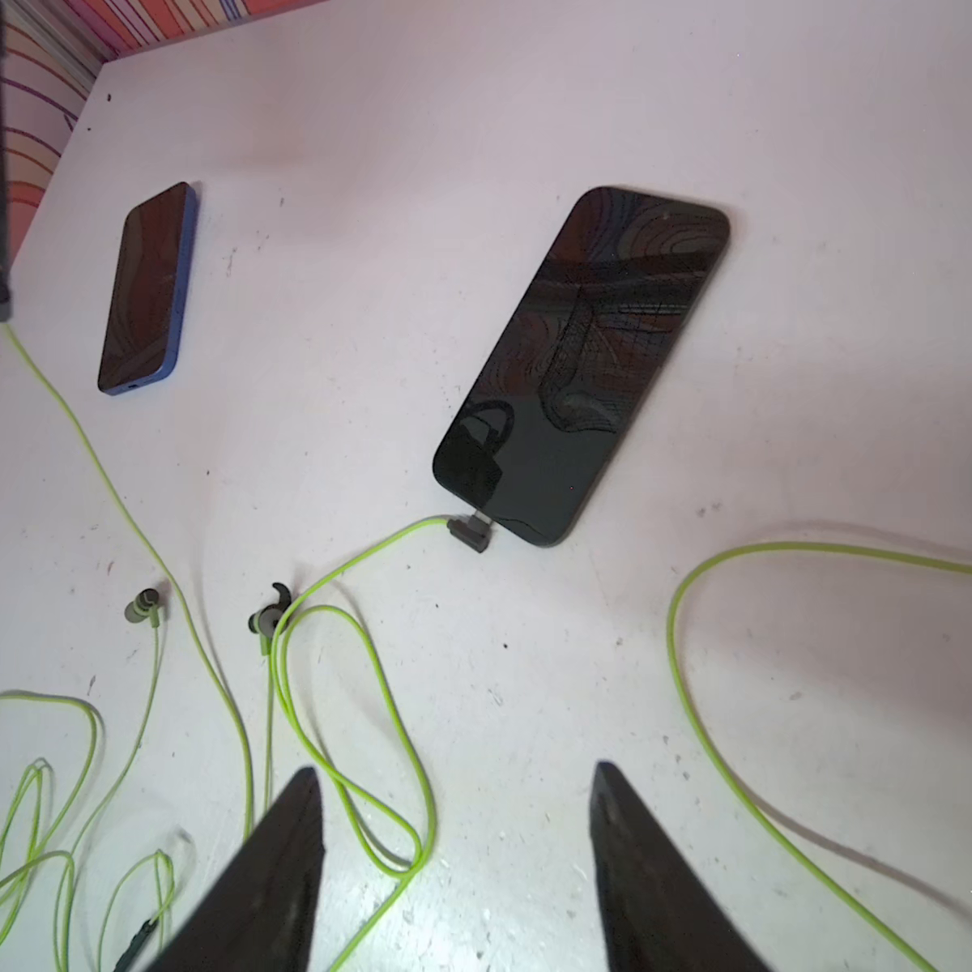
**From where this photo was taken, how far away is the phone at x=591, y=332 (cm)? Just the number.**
23.6

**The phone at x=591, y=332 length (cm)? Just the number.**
15.2

